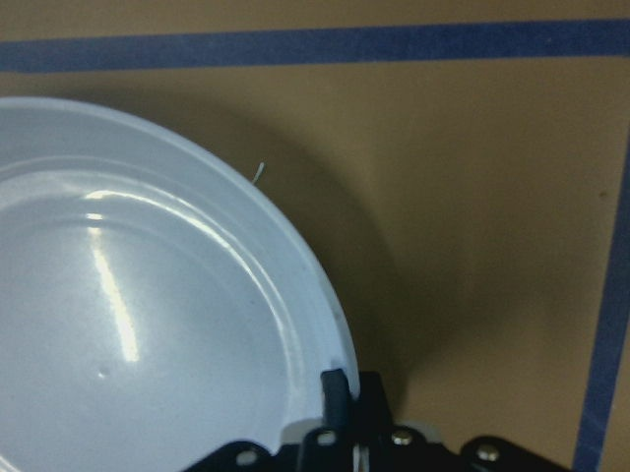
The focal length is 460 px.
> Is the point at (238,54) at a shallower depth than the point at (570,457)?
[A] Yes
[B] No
[A] Yes
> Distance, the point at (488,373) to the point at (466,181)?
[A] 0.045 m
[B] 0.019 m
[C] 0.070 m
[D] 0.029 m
[C] 0.070 m
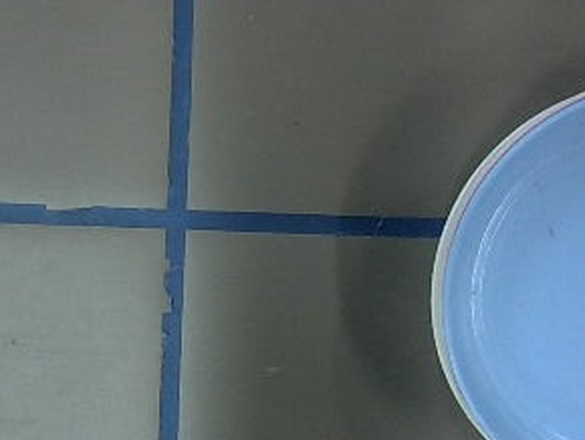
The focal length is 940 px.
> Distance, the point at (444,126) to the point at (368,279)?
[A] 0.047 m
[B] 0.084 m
[B] 0.084 m
